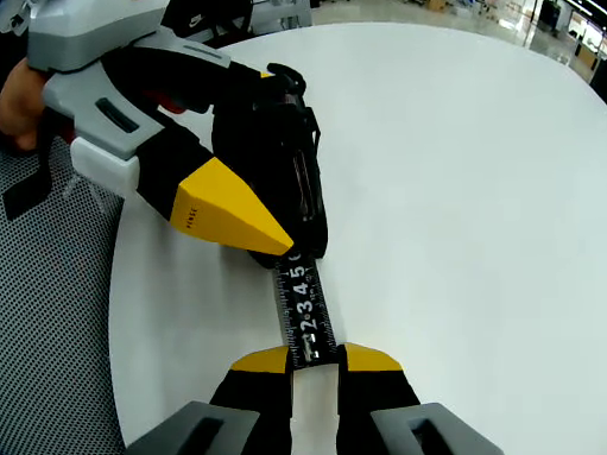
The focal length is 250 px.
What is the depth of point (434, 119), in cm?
20.1
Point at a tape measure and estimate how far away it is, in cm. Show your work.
Pixel: (304, 314)
Edge pixels: (281, 315), (326, 304)
Apparent size = sqrt((326 - 281)**2 + (315 - 304)**2) = 46 px
Real size ~ 2.2 cm
Distance from the camera = focal length * real size / apparent size = 250 * 2.2 / 46 = 12.0 cm
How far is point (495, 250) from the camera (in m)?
0.142
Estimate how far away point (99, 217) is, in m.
0.183
